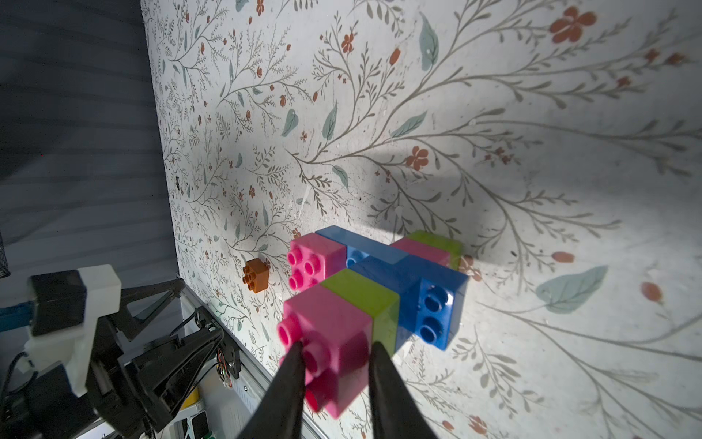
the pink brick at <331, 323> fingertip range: 0.6 in
